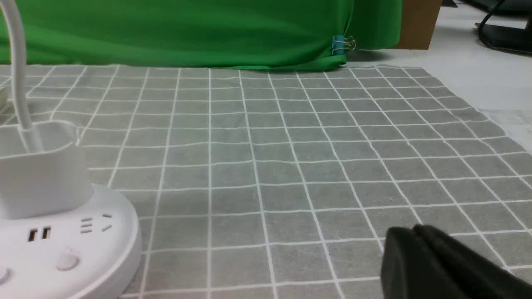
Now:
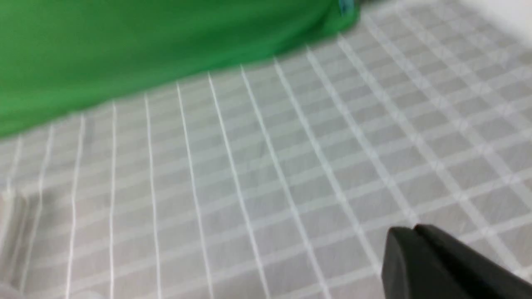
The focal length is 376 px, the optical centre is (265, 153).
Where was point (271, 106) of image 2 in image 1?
[256, 99]
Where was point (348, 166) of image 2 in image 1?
[309, 147]
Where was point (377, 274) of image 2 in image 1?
[313, 215]
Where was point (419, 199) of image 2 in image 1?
[362, 179]
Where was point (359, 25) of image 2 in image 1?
[340, 70]
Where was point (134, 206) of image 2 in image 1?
[110, 128]
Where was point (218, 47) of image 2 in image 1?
[225, 49]
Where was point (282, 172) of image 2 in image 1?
[251, 138]
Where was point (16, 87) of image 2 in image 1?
[41, 20]
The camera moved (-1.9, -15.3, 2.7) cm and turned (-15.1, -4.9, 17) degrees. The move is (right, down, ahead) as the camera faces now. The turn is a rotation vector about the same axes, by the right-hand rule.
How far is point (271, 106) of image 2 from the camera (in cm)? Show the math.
Match in image 1: (256, 99)
Lens distortion: small
With the camera's turn undone = (256, 99) rotated by (15.1, 4.9, -17) degrees = (256, -7)
Shift in y = -7 - 106 = -113 px
Pixels from centre = -7 - 153 = -160 px
Depth = (focal length × move down - pixels from centre × move ahead) / shift = (376 × (-15.3) - (-160) × 2.7) / (-113) = (-5752.8 - (-432)) / (-113) = -5320.8 / (-113) = 47.1 cm
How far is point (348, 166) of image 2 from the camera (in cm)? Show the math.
Match in image 1: (309, 147)
Lens distortion: small
With the camera's turn undone = (309, 147) rotated by (15.1, 4.9, -17) degrees = (325, 27)
Shift in y = 27 - 166 = -139 px
Pixels from centre = 27 - 153 = -126 px
Depth = (focal length × move down - pixels from centre × move ahead) / shift = (376 × (-15.3) - (-126) × 2.7) / (-139) = (-5752.8 - (-340.2)) / (-139) = -5412.6 / (-139) = 38.9 cm
